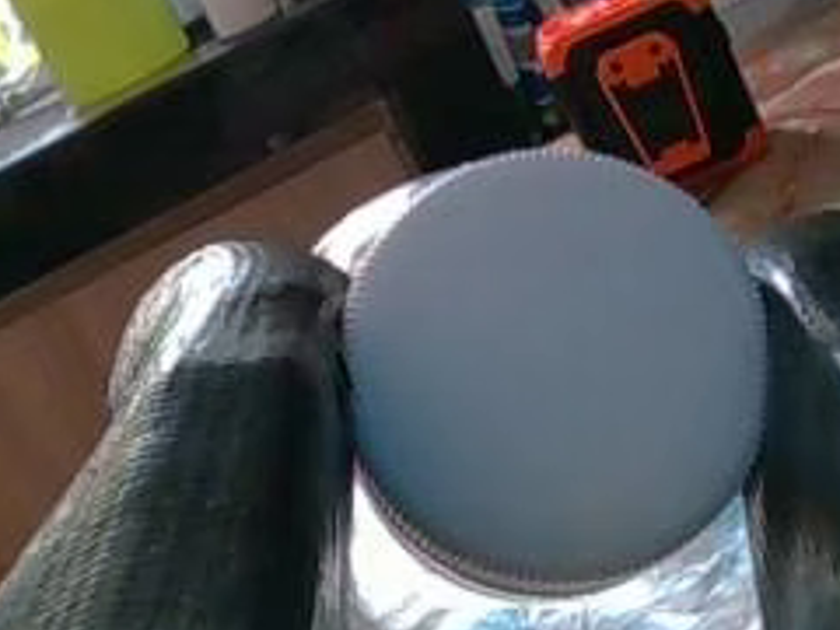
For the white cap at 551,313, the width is 26 mm.
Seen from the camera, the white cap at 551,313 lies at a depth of 90 mm.
